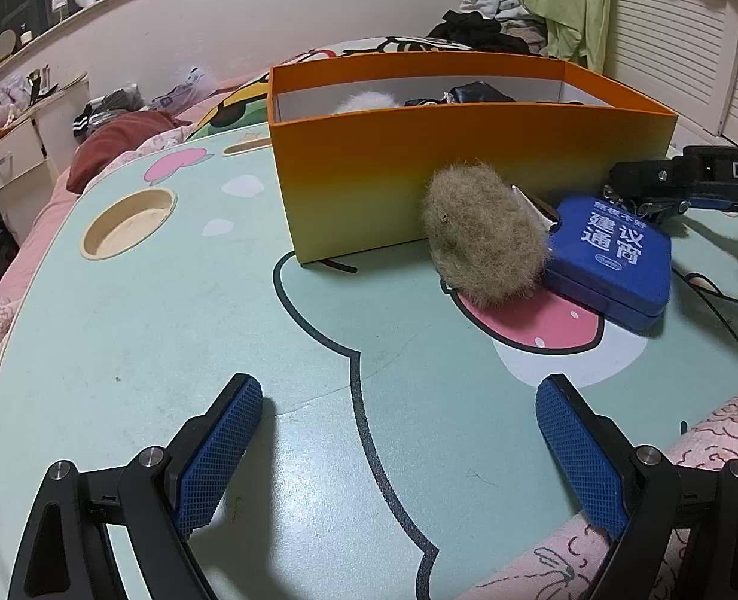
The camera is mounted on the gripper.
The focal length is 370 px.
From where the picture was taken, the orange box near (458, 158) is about 15.3cm away.
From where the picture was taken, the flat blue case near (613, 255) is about 13.6cm away.
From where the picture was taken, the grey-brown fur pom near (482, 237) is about 12.6cm away.
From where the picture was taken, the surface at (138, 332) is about 16.5cm away.
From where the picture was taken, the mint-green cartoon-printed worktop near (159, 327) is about 16.7cm away.
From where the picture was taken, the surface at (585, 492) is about 7.4cm away.
